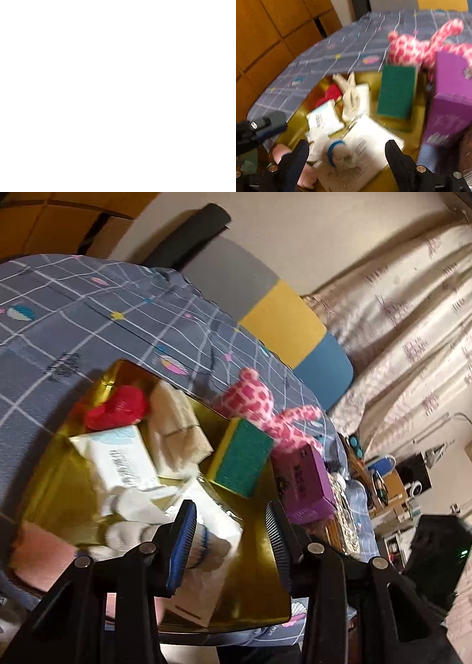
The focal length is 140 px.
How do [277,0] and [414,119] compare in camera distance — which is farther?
[277,0]

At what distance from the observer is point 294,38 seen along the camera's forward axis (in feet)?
2.971

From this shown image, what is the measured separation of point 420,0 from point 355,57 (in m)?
0.703

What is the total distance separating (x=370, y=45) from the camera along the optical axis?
20.51 inches

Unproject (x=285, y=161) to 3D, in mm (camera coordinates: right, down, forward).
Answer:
(-46, 44, 76)

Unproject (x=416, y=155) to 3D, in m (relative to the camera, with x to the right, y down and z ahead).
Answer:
(0.103, 0.094, 0.187)

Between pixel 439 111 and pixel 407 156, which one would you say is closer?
pixel 407 156

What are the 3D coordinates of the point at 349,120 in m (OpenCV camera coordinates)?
(-0.009, 0.050, 0.277)

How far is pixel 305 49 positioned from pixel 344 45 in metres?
0.526

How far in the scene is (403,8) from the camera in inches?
30.12

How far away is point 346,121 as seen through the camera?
28.3 cm

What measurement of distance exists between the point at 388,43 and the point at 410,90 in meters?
0.333

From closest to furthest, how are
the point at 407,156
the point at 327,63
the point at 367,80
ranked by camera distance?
the point at 407,156
the point at 367,80
the point at 327,63

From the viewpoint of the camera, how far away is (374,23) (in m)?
0.735

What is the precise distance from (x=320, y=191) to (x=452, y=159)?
8.98 inches

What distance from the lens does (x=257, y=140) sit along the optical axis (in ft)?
0.489

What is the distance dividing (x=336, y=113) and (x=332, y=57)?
34.1cm

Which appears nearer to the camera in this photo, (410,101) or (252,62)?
(410,101)

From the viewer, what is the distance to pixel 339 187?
0.183 metres

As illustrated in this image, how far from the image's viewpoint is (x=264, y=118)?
0.121 metres

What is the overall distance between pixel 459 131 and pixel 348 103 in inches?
7.81

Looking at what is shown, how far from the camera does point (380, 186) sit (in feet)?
0.561

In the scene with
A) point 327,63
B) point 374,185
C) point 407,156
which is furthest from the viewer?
point 327,63
